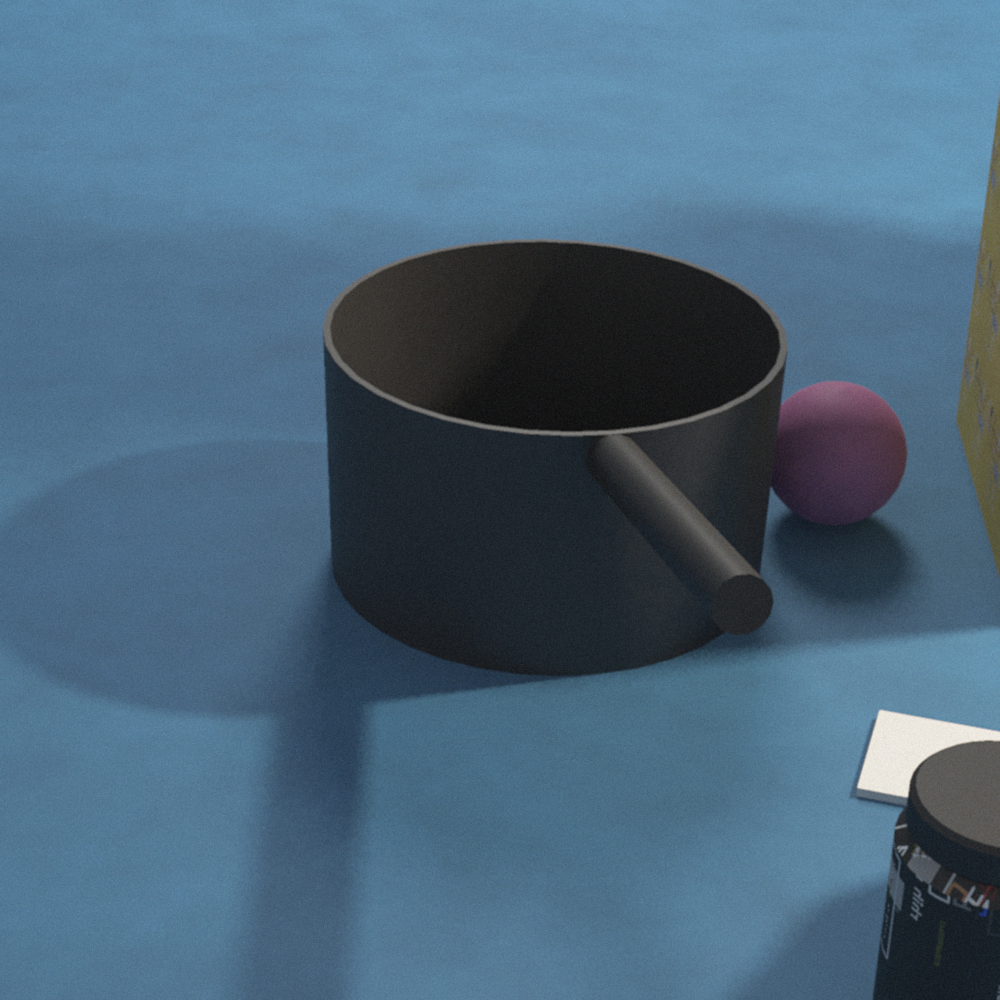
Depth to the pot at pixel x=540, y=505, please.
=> 0.974 m
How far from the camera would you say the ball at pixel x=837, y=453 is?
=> 1.095 m
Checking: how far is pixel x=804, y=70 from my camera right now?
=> 1.713 m
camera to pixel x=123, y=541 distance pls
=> 1.104 m
